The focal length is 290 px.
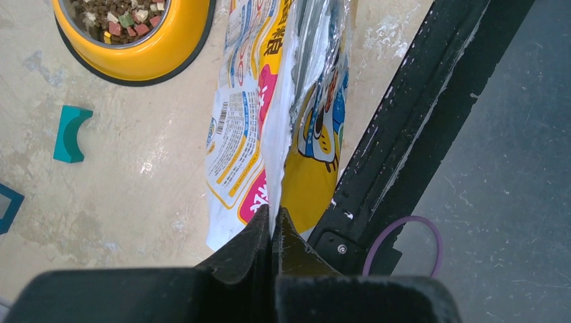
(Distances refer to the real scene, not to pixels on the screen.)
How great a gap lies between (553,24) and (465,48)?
0.11 metres

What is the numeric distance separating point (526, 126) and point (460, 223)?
0.16 meters

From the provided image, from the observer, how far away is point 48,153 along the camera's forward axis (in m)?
0.41

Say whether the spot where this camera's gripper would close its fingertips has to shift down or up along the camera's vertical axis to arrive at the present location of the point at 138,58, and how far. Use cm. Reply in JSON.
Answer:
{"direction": "up", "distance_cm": 15.6}

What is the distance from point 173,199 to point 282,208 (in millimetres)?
323

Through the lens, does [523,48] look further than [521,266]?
No

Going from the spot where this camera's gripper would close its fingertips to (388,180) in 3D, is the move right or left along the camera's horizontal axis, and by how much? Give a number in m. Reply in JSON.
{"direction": "right", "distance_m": 0.143}

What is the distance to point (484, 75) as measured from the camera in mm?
379

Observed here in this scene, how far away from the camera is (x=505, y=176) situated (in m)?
0.39

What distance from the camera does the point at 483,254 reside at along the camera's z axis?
40.6 cm

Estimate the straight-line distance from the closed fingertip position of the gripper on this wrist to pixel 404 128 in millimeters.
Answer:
302

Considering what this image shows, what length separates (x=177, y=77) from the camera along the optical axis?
1.294 ft

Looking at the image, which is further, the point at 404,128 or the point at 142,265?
the point at 142,265

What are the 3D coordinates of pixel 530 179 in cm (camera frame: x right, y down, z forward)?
(32.9, 2.1, 39.2)

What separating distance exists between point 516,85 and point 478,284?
11.06 inches

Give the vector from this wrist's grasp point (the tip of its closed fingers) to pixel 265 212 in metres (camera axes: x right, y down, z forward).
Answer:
(-0.003, -0.002, -0.017)

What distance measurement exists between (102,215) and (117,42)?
0.800ft

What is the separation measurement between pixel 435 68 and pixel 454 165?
13.4 centimetres

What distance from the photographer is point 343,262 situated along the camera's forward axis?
413 mm

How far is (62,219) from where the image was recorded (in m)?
0.42

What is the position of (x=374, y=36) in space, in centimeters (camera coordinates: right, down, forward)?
(11.3, -17.1, 38.3)

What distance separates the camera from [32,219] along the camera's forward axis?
0.42m

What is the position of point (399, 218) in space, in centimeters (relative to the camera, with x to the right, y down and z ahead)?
(15.3, 7.6, 40.3)

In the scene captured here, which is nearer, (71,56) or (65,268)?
(71,56)

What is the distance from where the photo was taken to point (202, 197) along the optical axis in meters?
0.41
